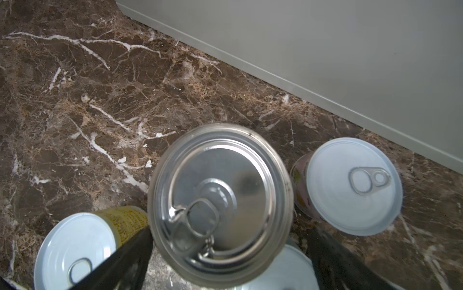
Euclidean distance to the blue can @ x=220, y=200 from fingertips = 1.9 centimeters.
